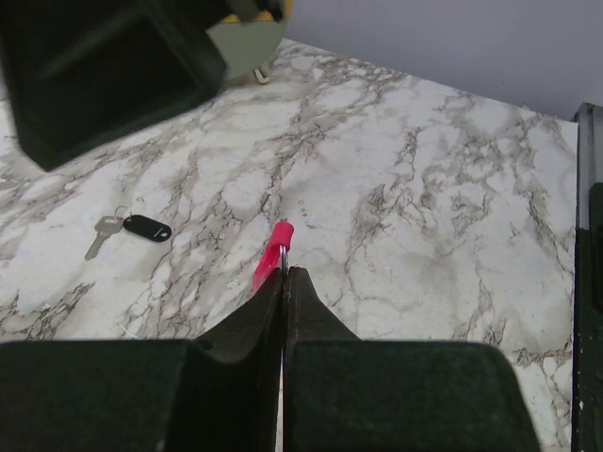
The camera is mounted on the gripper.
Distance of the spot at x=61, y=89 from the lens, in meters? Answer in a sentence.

The estimated depth of the spot at x=61, y=89 from the camera is 0.105 meters.

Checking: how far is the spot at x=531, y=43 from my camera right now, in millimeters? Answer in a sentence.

In camera coordinates, the spot at x=531, y=43 has a depth of 547 millimeters.

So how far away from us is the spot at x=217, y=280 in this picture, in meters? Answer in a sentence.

The spot at x=217, y=280 has a depth from the camera of 0.320 meters.

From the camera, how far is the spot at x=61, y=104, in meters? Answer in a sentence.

The z-distance from the camera to the spot at x=61, y=104 is 0.108 meters.

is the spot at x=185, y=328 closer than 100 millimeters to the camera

no

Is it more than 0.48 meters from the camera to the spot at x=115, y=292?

no

